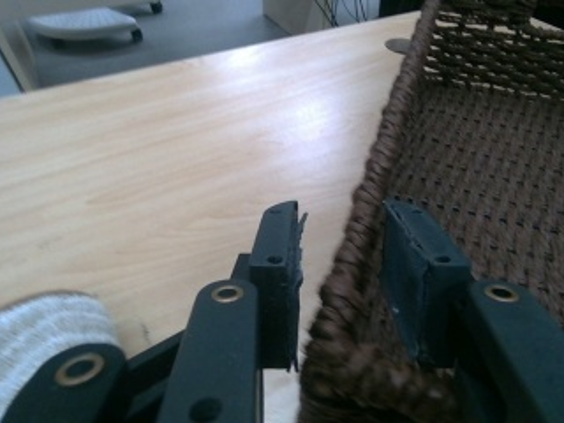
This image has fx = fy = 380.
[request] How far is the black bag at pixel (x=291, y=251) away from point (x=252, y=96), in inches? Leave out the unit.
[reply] no black bag in this image
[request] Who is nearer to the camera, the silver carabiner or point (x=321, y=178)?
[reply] not in the image
